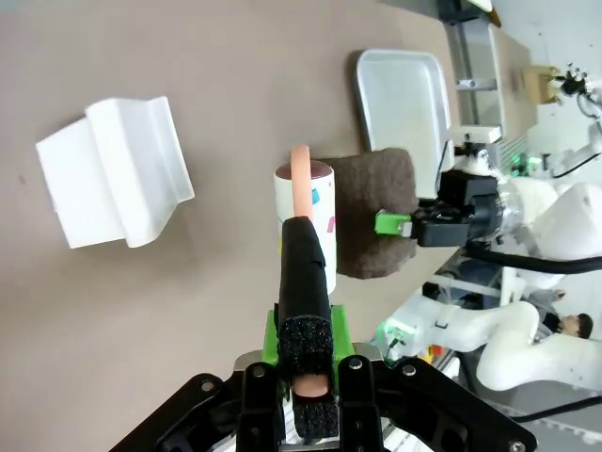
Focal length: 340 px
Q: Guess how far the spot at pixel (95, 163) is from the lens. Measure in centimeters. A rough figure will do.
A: approximately 22 cm
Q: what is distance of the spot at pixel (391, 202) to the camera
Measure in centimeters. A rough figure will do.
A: approximately 36 cm
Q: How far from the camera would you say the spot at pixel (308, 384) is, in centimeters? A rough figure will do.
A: approximately 12 cm
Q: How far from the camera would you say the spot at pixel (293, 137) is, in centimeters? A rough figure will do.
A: approximately 43 cm
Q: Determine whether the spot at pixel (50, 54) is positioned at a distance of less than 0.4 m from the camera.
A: yes
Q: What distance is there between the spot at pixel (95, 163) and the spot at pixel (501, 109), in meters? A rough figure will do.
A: approximately 1.81 m
